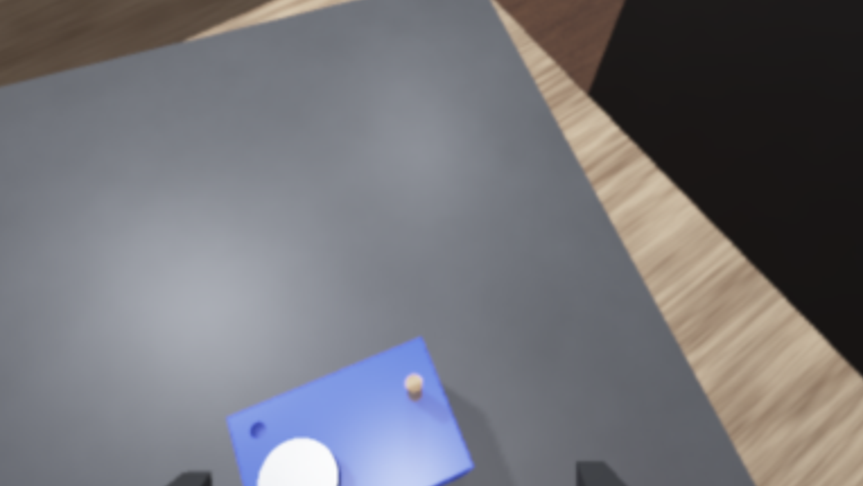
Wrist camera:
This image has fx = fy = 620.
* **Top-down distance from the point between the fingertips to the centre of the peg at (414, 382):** 36 millimetres
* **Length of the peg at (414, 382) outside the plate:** 22 millimetres
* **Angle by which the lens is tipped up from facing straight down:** 22 deg
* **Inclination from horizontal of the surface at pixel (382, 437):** 0 deg
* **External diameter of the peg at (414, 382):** 6 millimetres
